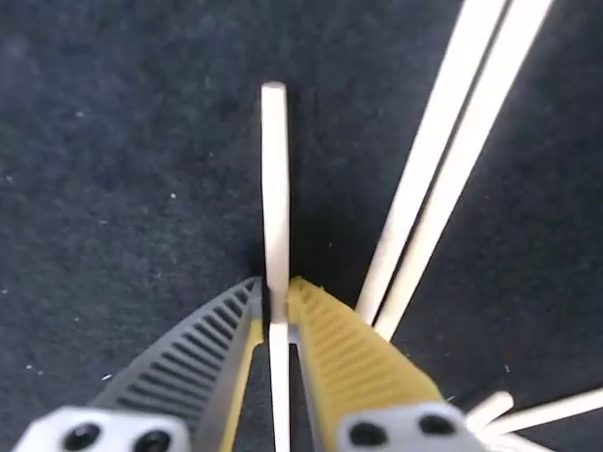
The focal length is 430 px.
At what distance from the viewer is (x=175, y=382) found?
0.087 metres

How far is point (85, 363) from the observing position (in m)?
0.159

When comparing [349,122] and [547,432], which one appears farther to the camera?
[547,432]

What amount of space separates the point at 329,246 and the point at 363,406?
52 mm

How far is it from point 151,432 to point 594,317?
5.41 inches

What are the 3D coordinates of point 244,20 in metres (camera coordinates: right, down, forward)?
(-0.010, -0.041, 0.088)

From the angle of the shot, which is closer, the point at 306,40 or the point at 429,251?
the point at 306,40

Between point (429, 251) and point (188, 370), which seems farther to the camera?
point (429, 251)

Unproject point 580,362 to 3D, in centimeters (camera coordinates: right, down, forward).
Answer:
(10.2, 5.0, 15.1)

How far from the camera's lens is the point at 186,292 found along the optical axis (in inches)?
5.33

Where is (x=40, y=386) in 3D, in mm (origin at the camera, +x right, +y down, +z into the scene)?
(-99, 66, 170)

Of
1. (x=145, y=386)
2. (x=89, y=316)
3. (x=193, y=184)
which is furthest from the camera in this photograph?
(x=89, y=316)

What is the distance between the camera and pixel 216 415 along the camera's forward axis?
0.281ft

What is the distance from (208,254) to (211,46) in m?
0.059

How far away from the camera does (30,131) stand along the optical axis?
0.341 feet

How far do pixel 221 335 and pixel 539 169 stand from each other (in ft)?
0.289

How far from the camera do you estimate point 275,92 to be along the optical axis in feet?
0.313

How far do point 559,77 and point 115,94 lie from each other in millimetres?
99

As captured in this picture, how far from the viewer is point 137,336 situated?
149 mm

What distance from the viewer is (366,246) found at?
0.412 ft

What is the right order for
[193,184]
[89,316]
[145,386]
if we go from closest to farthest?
[145,386] < [193,184] < [89,316]

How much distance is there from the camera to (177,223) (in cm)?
11.9

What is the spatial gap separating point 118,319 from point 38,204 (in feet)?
0.156
